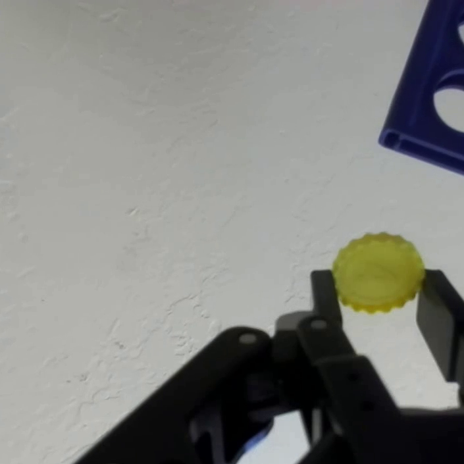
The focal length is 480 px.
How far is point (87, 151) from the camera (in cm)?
25.7
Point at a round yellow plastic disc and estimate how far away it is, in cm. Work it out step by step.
Pixel: (378, 265)
Opposite edges: (376, 234), (380, 311)
Span in the image = sqrt((380 - 376)^2 + (311 - 234)^2) = 77 px
Actual span: about 2.8 cm
Depth = focal length * actual span / span in the image = 480 * 2.8 / 77 = 17.5 cm
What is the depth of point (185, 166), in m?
0.288
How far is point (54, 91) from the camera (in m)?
0.246
